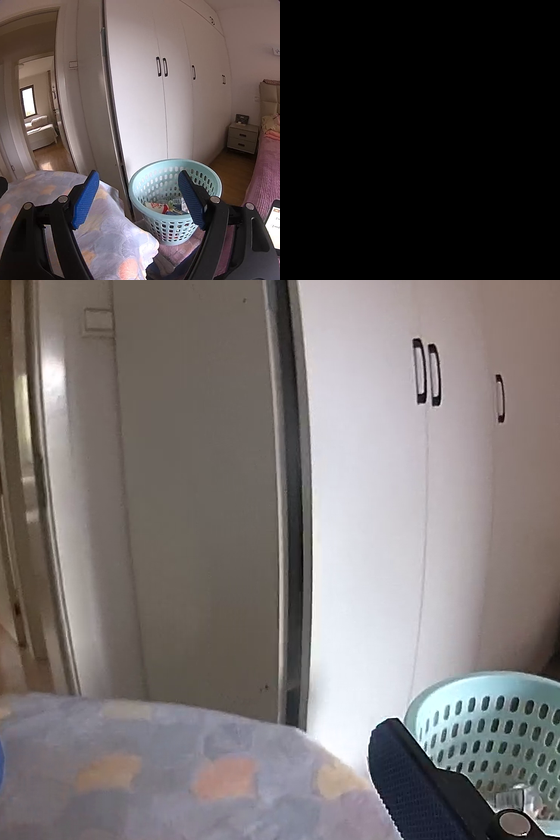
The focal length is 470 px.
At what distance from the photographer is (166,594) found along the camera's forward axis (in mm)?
984

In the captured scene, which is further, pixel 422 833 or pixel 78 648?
pixel 78 648

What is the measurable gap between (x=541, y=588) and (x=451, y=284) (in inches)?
44.80

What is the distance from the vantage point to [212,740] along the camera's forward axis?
36.4 cm

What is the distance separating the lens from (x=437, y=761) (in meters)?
0.491

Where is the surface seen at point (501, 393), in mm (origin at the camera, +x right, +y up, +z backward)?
(592, 434, -1067)

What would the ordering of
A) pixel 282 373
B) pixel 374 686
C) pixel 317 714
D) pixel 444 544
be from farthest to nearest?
pixel 444 544 → pixel 374 686 → pixel 317 714 → pixel 282 373

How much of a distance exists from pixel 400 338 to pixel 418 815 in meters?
0.809

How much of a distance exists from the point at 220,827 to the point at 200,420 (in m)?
0.651

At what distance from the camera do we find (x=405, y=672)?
915 millimetres

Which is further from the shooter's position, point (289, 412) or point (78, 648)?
point (78, 648)

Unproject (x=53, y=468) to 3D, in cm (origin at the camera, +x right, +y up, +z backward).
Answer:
(-48.7, 21.1, -92.3)

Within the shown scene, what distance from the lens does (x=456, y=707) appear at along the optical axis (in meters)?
0.489

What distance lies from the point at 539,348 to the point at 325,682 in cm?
136.1

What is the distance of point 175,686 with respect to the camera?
1.040 meters

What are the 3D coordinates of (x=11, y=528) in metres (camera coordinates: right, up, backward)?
(-1.279, 0.175, -1.972)

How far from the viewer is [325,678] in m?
0.717

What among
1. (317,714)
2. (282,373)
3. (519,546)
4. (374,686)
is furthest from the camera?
(519,546)

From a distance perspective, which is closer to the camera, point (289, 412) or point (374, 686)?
point (289, 412)

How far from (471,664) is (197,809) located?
3.547ft

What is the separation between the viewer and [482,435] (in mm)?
1008

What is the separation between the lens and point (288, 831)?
0.275 meters

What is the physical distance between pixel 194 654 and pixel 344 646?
13.65 inches
